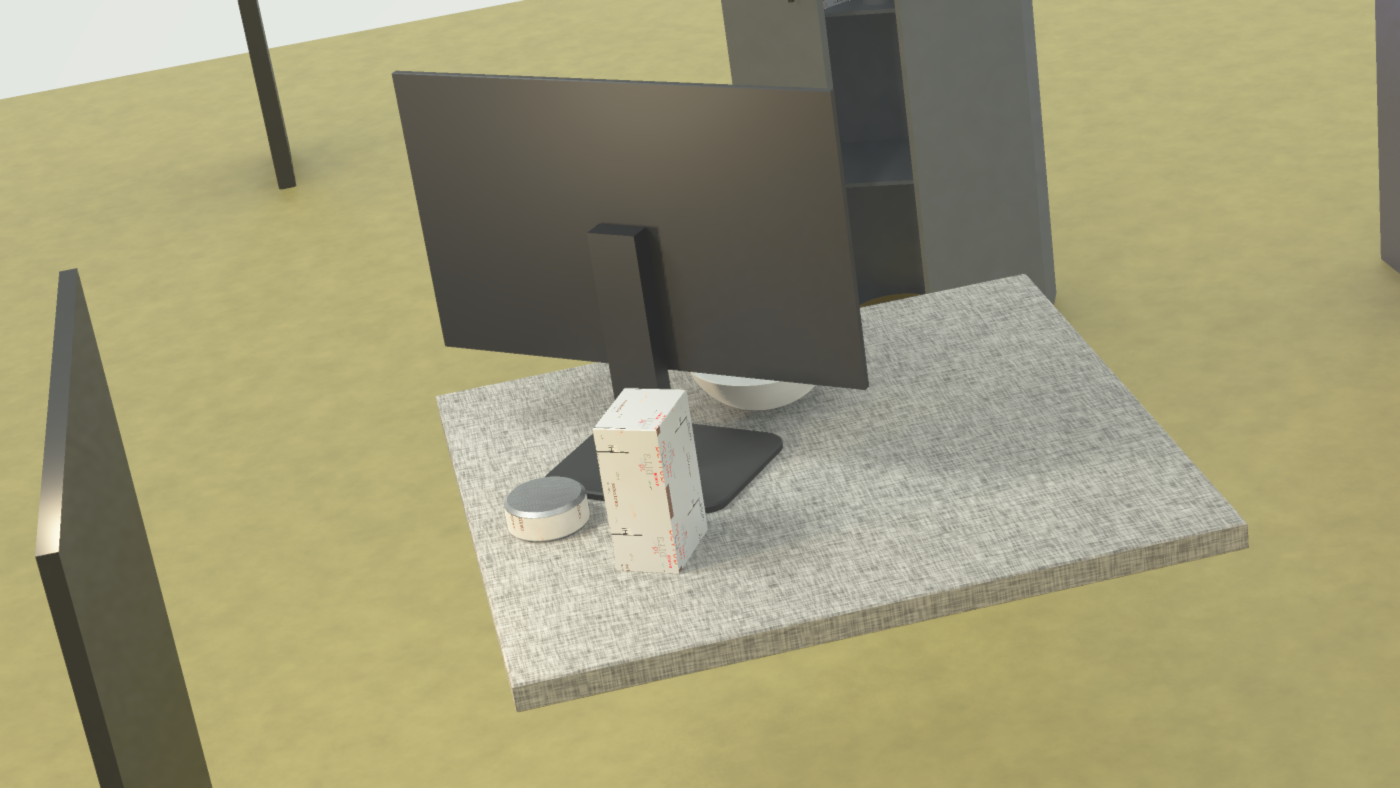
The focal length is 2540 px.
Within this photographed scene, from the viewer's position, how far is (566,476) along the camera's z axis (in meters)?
2.677

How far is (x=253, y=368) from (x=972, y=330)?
2.392 metres

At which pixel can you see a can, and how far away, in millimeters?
(546, 509), 2560 millimeters

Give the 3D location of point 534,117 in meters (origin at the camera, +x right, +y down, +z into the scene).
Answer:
(-0.167, -0.279, 2.560)

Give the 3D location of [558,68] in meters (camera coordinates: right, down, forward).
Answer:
(-0.360, -0.829, 6.459)

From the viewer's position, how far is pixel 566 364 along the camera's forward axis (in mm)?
4785

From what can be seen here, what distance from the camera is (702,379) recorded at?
275.0 centimetres

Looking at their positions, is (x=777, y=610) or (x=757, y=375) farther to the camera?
(x=757, y=375)

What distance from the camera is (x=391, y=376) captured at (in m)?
4.846

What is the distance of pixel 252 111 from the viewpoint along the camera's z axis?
255.21 inches

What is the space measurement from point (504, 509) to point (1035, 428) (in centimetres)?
56.0

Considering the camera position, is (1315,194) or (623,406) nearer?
(623,406)

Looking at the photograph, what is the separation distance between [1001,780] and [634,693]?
59.7 centimetres

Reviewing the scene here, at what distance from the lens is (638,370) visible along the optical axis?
2606mm

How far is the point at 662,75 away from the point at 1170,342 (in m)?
2.124

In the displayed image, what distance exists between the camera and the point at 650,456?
2.423 metres

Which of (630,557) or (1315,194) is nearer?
(630,557)

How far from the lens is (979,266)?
4.433 m
